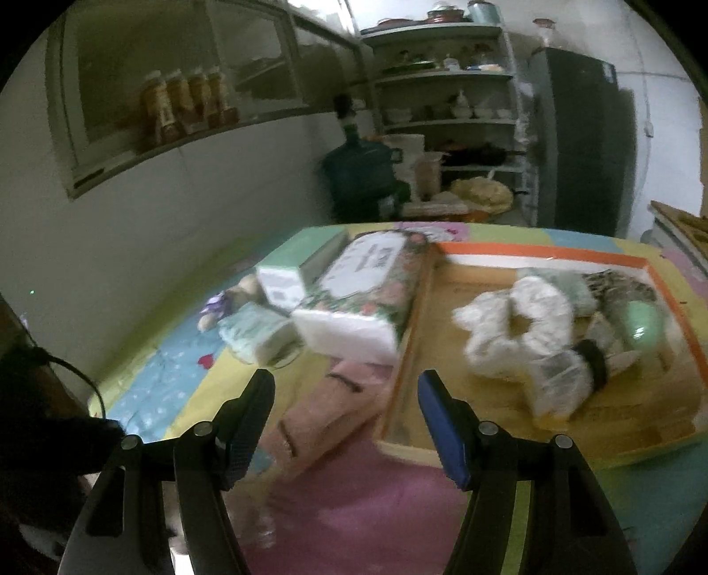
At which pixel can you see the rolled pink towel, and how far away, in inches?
(327, 415), 6.5 inches
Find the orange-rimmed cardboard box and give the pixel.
(548, 261)
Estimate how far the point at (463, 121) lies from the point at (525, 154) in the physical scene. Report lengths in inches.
The 3D distance between the point at (525, 154) and the point at (463, 121) comes to 19.4 inches.
